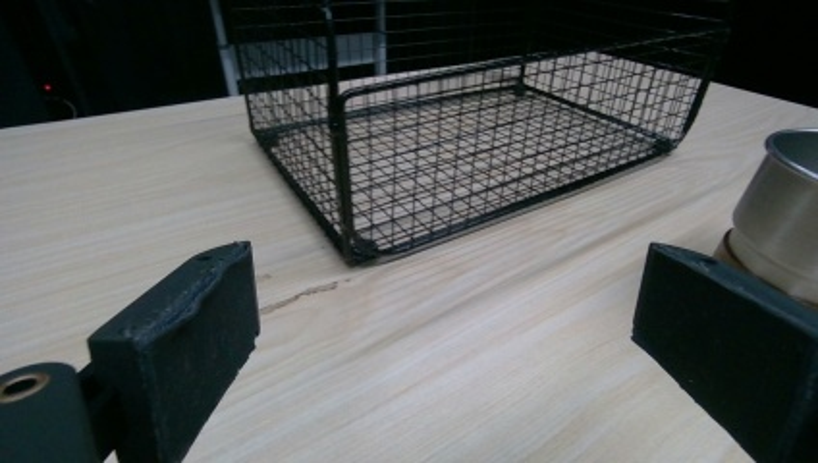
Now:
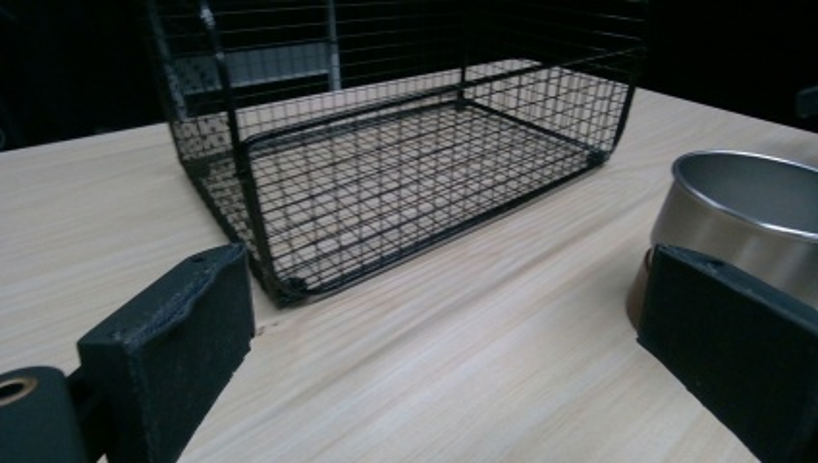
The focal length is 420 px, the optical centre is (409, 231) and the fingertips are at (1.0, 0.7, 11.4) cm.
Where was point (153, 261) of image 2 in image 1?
[230, 217]
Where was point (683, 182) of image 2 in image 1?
[780, 155]
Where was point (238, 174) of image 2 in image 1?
[330, 128]
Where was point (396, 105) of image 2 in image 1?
[478, 72]
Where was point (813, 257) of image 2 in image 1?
out of view
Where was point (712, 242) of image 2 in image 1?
[809, 215]
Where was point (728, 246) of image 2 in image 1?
out of view
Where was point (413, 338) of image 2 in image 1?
[482, 302]
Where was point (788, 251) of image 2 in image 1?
out of view
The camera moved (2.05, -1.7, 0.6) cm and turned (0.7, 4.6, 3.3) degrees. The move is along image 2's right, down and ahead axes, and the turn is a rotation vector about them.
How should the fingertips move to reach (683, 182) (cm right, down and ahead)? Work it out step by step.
In image 1: (780, 155)
Lens distortion: small
Corrected for the turn = (780, 155) rotated by (-0.7, -4.6, -3.3) degrees = (719, 146)
Shift in x = 719 - 683 = 36 px
Pixels from centre = 719 - 409 = 310 px
Depth = (focal length * move right - pixels from centre * move ahead) / shift = (420 * 2.05 - 310 * 0.6) / 36 = (861 - 186) / 36 = 675 / 36 = 18.8 cm
Right of the camera = (x - centre x) * depth / focal length = (683 - 409) * 18.8 / 420 = 12.3 cm
Down from the camera = (y - centre y) * depth / focal length = (182 - 231) * 18.8 / 420 = -2.2 cm
From the fingertips = (right, down, depth) - fingertips = (12.3, -2.2, 18.8) - (1.0, 0.7, 11.4) = (11.3, -2.9, 7.4) cm
Between the fingers? no
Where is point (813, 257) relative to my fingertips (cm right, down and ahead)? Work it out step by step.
In image 1: out of view, so can't triangulate
Estimated depth ≈ 15.0 cm
Right of the camera ≈ 14.6 cm
Down from the camera ≈ 0.9 cm
From the fingertips = (right, down, depth) - fingertips = (14.6, 0.9, 15.0) - (1.0, 0.7, 11.4) = (13.6, 0.2, 3.6) cm
Between the fingers? no
